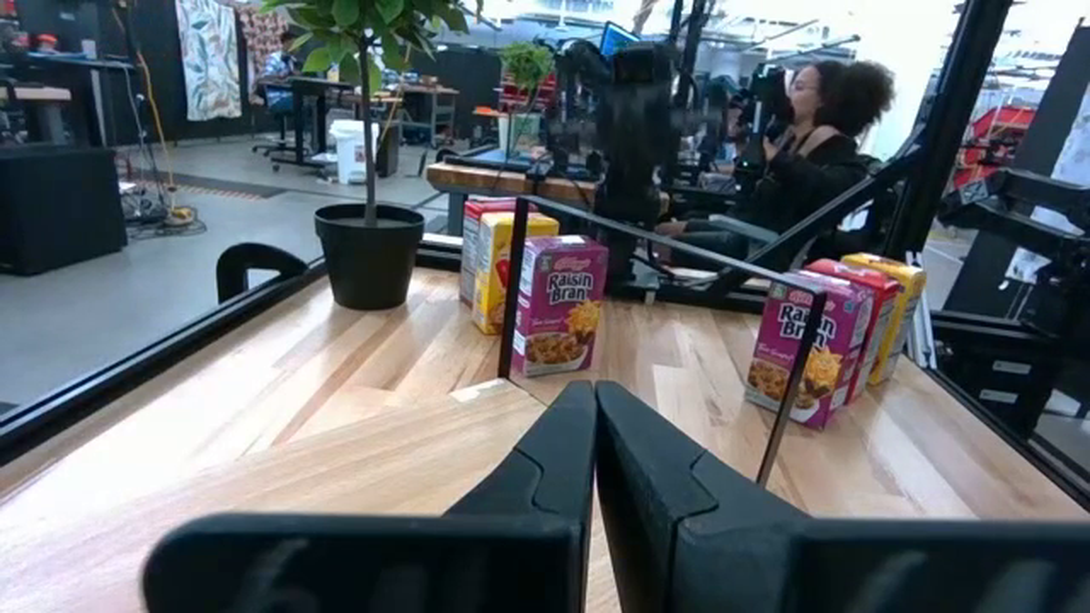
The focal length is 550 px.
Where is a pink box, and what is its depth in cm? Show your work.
Position in the image: (562, 281)
Endpoints: (552, 371), (567, 237)
Size in the image = √((567 − 552)² + (371 − 237)²) = 135 px
Real size ≈ 13.0 cm
Depth = focal length × real size / size in the image = 550 × 13.0 / 135 = 53.0 cm
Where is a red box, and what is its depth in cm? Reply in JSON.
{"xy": [869, 278], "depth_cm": 50.7}
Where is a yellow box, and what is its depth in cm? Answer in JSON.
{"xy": [910, 274], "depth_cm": 53.9}
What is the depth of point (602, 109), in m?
0.57
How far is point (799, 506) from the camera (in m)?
0.39
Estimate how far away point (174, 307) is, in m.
2.63
